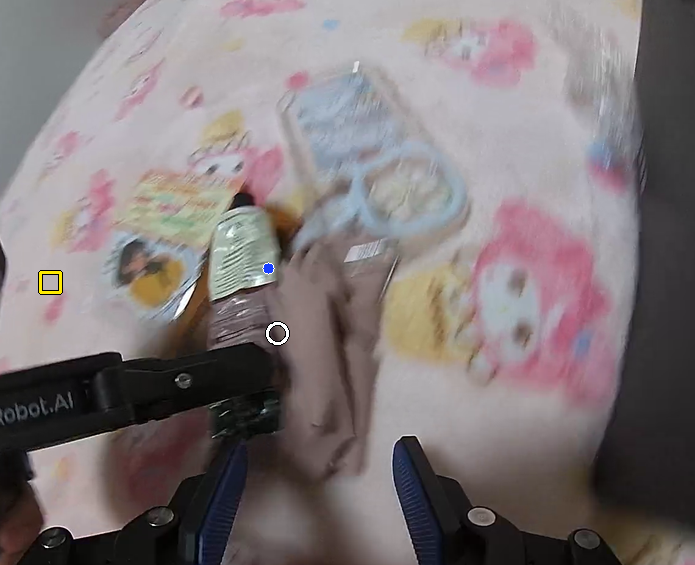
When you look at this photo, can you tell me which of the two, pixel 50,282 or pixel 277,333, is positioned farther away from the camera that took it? pixel 50,282
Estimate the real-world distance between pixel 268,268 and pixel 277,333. approx. 31 millimetres
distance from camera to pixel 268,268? approx. 169 millimetres
